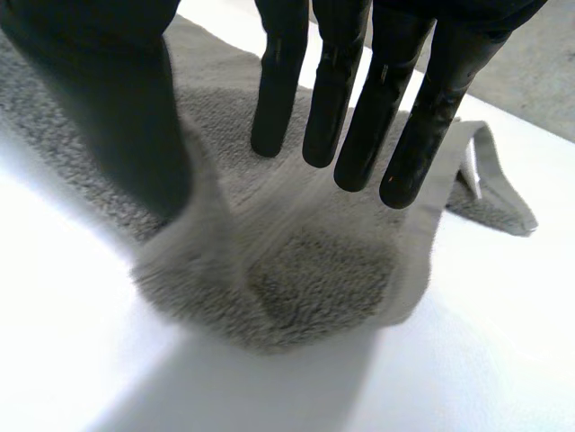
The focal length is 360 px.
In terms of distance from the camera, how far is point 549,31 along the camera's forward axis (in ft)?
1.72

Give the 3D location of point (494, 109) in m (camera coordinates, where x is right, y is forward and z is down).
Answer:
(0.349, 0.582, -0.172)

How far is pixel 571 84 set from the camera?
538 millimetres

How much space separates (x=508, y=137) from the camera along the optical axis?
0.49 metres

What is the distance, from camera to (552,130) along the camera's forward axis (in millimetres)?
575

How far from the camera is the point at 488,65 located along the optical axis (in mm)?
580

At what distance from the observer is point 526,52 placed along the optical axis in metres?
0.55

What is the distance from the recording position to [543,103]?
0.57m

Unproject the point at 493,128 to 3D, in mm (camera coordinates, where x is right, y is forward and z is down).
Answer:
(302, 507, -122)

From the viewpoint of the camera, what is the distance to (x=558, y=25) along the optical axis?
0.52 metres

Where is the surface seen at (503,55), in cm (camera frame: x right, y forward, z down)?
(35.3, 56.4, -25.3)

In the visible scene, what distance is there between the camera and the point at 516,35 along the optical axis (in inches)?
21.45
